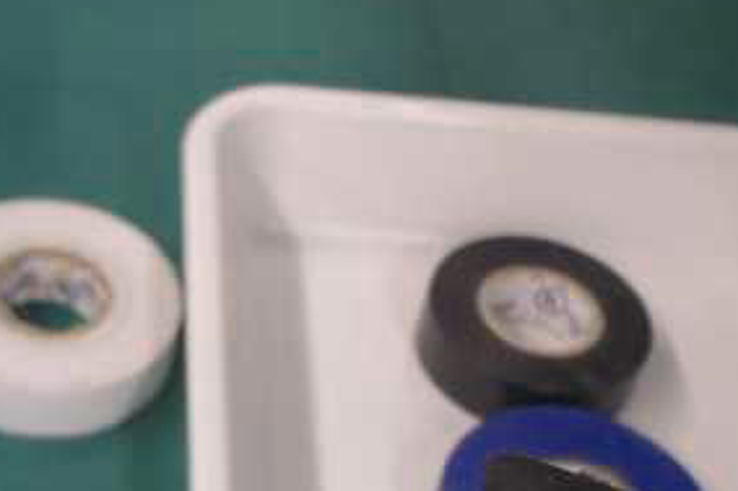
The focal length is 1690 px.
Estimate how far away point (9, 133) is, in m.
0.536
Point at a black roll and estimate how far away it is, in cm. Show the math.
Location: (528, 320)
Endpoints: (419, 326), (648, 326)
Apparent span = 648 - 419 = 229 px
Real span ~ 6.6 cm
Depth = focal length * real span / apparent span = 1690 * 6.6 / 229 = 48.7 cm
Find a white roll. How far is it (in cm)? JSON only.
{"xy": [42, 305], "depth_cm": 49.3}
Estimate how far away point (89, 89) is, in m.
0.556
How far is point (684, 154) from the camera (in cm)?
51.4
